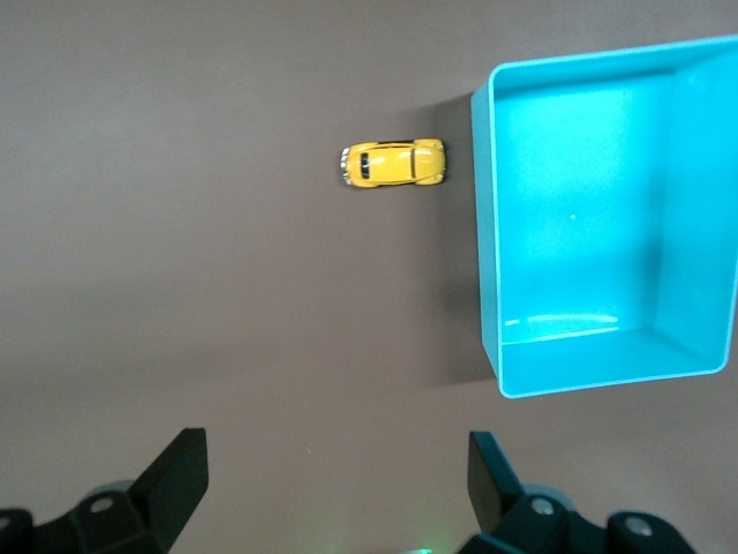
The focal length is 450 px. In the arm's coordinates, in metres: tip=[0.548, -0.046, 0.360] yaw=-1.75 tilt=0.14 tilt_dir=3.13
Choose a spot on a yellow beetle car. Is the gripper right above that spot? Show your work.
Yellow beetle car: pixel (370, 164)
Going straight down, the gripper lands at: (351, 250)
Gap right in the picture ≈ 0.023 m
Gap up in the picture ≈ 0.096 m
Picture right, in the arm's axes = (cos(yaw), sin(yaw)) = (cos(-1.75), sin(-1.75)) = (-0.178, -0.984)
Picture up, in the arm's axes = (-sin(yaw), cos(yaw)) = (0.984, -0.178)
Move = gap right × picture right + gap up × picture up = 0.023 × (-0.178, -0.984) + 0.096 × (0.984, -0.178) = (0.090, -0.040) m
Target = tip + move = (0.548, -0.046) + (0.090, -0.040) = (0.638, -0.086) m
Distance to move = √(0.090² + (-0.040)²) = 0.098 m
Lined up (within 0.02 m)? 0.098 ≥ 0.02, so no
